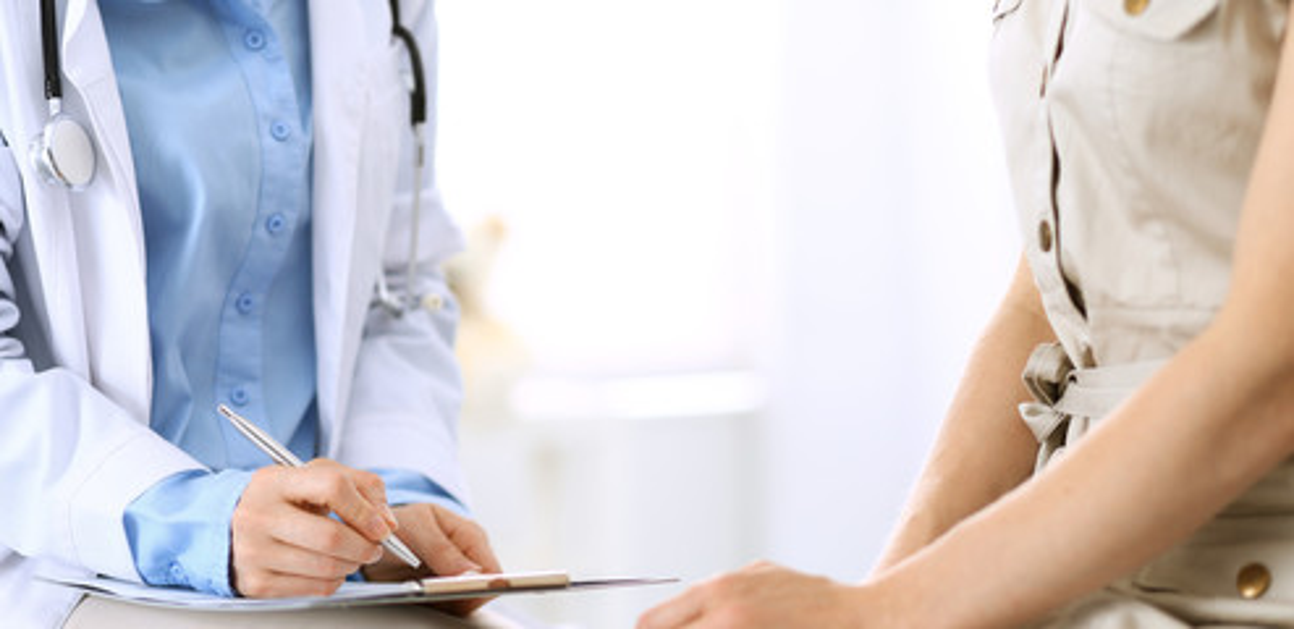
how long is the white paper on clipboard at pixel x=347, y=593 actually, not in the image
Use m. Tell me briefly. -> Best guess, 0.29 m.
How far does the pen at pixel x=297, y=462 lie from the point of view of this shot? Use m. Tell me briefly. -> That's 1.26 m.
What's the straight distance from the white paper on clipboard at pixel x=347, y=593 over to the pen at pixel x=297, y=462? Use m. Tell me briefly. -> I'd say 0.07 m.
